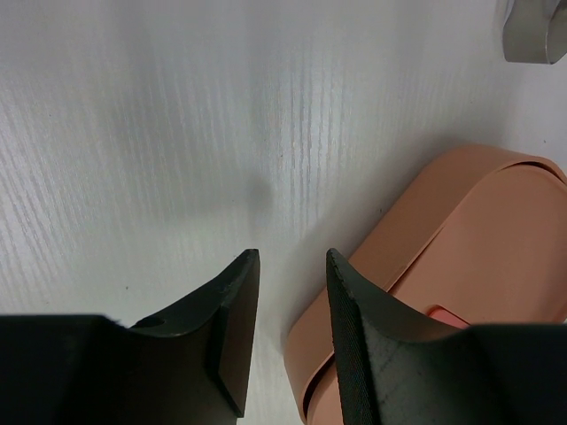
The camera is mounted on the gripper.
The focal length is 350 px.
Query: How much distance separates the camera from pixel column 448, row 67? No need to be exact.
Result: 18 centimeters
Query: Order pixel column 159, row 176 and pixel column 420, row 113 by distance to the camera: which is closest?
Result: pixel column 159, row 176
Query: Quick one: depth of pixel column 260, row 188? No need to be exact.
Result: 17 centimeters
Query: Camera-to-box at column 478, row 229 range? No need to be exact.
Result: 16 centimeters
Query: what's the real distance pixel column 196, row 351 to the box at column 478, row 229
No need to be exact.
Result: 15 centimeters
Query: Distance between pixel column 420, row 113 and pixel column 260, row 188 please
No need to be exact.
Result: 9 centimeters
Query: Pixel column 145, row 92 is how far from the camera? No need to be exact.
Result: 14 centimeters
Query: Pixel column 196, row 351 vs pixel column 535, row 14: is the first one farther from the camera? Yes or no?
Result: no
